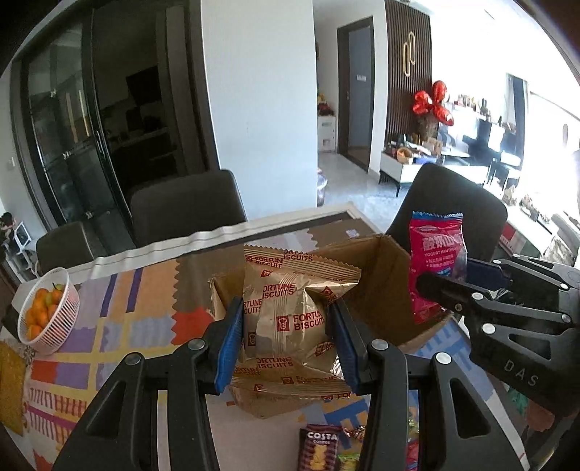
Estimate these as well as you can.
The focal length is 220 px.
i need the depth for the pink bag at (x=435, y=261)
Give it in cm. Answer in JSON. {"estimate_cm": 11.7}
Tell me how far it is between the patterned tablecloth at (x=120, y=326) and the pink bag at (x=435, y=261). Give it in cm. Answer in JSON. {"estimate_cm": 51.3}
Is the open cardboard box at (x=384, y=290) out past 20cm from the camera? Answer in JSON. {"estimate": true}
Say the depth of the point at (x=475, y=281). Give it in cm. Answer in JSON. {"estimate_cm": 11.2}
